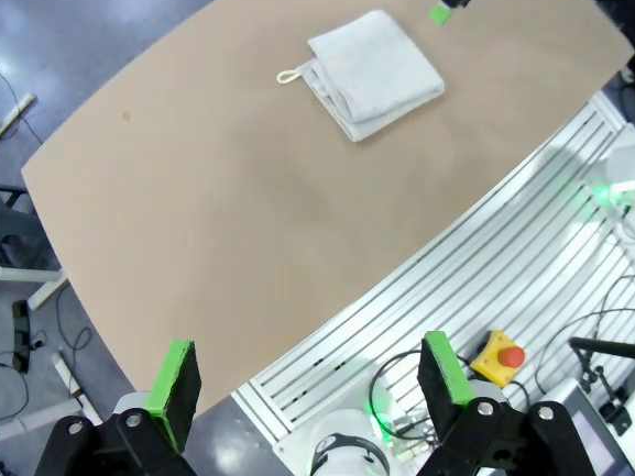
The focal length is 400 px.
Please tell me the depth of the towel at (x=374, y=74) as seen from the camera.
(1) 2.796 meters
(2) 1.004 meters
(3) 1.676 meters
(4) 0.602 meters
(4)

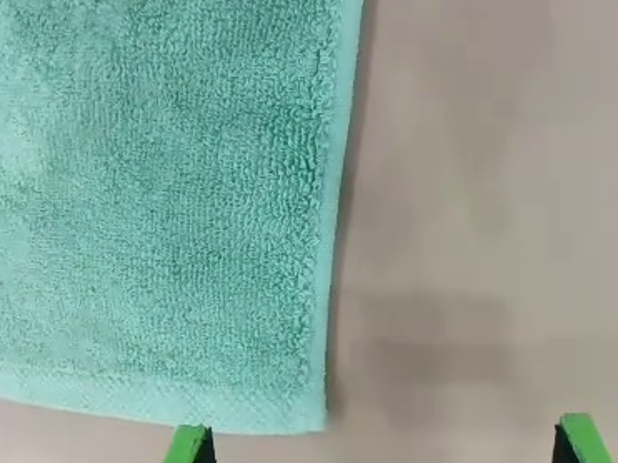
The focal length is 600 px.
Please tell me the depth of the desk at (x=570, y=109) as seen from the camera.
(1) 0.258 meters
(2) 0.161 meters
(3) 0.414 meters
(2)

